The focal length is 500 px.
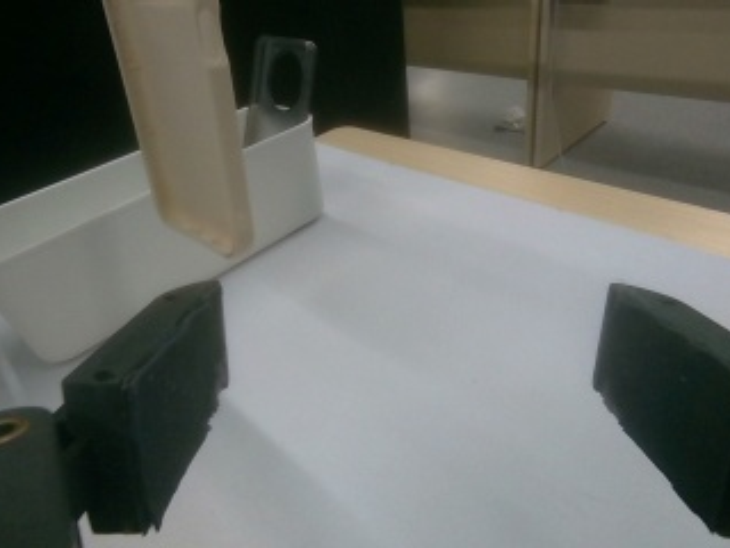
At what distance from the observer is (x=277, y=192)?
1.399ft

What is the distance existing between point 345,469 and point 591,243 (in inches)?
10.02

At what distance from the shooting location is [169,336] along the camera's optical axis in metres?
0.08

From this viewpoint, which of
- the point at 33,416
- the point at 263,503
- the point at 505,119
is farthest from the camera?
the point at 505,119

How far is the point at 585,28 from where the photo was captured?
5.066ft

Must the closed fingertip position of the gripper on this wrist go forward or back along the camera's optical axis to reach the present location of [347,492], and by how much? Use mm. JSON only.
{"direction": "forward", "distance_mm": 138}

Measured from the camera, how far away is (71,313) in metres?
0.34

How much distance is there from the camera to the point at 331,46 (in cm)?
128.0

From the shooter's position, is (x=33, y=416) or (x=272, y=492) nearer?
(x=33, y=416)

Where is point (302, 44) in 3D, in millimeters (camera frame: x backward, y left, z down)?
(-422, 54, -196)

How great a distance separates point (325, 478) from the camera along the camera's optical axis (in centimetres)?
25.8

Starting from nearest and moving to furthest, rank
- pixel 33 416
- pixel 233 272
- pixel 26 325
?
pixel 33 416
pixel 26 325
pixel 233 272

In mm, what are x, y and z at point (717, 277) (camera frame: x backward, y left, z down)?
(-329, -236, 2)

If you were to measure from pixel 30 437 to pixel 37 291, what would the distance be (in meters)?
0.32

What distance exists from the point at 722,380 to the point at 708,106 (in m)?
2.70

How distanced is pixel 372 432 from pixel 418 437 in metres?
0.03

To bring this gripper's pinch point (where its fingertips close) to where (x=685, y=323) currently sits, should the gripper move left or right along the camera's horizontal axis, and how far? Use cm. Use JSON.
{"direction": "right", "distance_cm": 4.3}

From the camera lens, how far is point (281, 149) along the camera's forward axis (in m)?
0.41

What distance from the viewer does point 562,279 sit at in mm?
353

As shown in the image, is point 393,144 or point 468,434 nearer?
point 468,434

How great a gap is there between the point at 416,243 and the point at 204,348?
0.34m

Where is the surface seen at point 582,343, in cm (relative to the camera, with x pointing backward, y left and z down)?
(-30.4, -13.4, 4.3)

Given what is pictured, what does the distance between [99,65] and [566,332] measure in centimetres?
88.3

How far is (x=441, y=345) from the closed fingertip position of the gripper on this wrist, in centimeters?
21.6

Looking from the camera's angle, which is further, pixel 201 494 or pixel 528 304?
pixel 528 304

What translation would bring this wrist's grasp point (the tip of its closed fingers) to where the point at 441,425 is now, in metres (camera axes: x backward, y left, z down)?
(-0.161, -0.033, 0.077)

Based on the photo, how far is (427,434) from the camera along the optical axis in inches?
10.65
